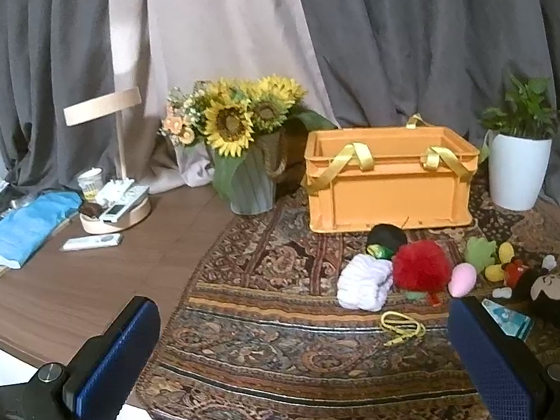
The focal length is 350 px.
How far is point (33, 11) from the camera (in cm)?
64.9
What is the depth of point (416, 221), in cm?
59.7
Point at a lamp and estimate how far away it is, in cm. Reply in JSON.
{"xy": [115, 222], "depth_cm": 64.8}
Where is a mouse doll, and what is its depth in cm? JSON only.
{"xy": [550, 293], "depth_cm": 33.8}
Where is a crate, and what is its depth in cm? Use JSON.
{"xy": [387, 182], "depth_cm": 56.7}
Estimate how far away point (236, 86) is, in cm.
62.3
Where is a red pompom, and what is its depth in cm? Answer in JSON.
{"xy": [421, 264], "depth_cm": 42.0}
